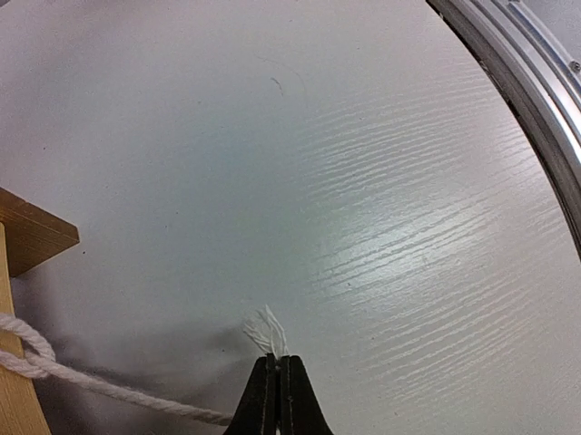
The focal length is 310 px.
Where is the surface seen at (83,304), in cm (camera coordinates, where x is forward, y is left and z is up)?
(13.5, 10.4, -4.9)

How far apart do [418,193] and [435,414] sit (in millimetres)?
111

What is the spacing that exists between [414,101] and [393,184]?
0.06 meters

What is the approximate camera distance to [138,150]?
16.2 cm

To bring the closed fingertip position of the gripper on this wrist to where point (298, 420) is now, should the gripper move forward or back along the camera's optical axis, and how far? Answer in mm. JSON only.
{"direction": "back", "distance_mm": 32}

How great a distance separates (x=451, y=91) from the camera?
0.17m

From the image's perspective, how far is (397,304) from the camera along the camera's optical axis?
131 mm

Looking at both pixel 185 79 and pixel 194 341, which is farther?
pixel 185 79

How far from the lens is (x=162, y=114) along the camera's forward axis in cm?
16.9

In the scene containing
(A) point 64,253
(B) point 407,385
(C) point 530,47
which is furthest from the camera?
(C) point 530,47

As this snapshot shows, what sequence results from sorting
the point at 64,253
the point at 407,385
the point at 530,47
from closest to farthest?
the point at 407,385
the point at 64,253
the point at 530,47

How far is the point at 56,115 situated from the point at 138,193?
0.11 meters

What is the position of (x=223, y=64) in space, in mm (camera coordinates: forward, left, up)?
(179, 37, 93)

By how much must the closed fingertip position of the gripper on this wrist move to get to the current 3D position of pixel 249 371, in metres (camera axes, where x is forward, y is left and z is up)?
(0.031, 0.014, -0.018)

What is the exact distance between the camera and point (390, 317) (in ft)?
0.42

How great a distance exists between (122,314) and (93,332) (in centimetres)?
2.1

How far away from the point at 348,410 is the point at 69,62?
12.08 inches

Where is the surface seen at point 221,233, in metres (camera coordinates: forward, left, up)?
(0.145, 0.029, -0.010)

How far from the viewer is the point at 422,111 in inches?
6.40

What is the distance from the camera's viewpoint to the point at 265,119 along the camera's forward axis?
0.16 m

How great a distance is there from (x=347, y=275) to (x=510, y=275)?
0.09m

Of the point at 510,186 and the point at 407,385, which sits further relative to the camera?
the point at 510,186

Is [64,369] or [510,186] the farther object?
[510,186]

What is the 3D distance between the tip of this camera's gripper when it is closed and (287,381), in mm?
14

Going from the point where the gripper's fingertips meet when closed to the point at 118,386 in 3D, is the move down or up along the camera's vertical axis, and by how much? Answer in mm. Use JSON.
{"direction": "down", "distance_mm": 34}

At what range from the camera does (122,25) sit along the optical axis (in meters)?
0.20

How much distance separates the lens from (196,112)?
167mm
